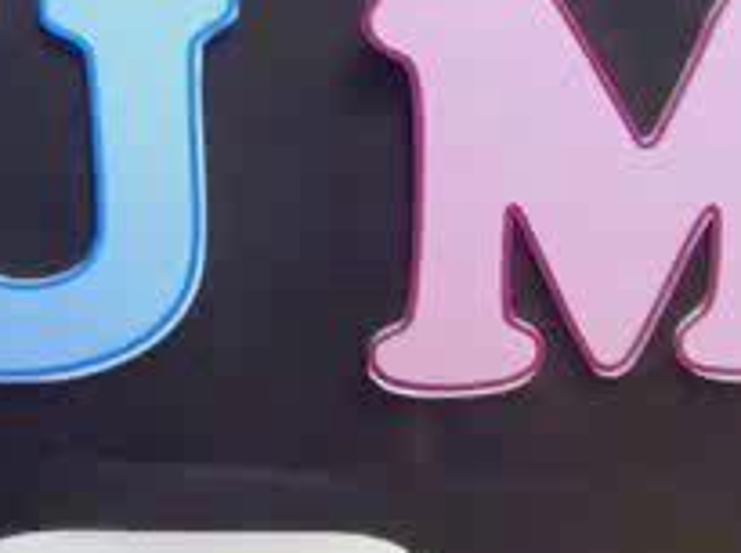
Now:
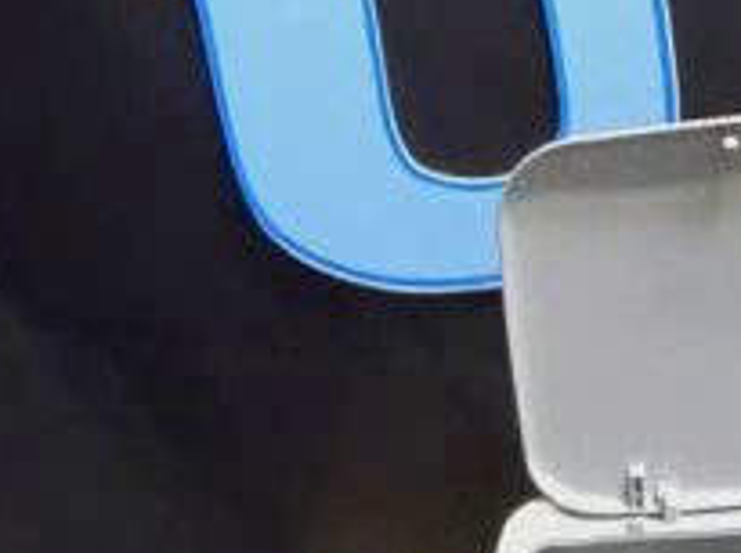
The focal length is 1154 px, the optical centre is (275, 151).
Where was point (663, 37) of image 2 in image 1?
[196, 168]
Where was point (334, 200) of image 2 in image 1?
out of view
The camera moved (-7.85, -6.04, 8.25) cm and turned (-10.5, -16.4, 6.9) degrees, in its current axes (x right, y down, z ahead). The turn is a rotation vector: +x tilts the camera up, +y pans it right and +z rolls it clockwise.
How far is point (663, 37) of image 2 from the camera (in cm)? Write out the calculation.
Same point in image 1: (196, 168)
Lens distortion: too large to triangulate
Estimated depth: about 65.3 cm
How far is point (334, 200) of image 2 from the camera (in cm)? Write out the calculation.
Same point in image 1: out of view, so can't triangulate
Estimated depth: about 74.0 cm
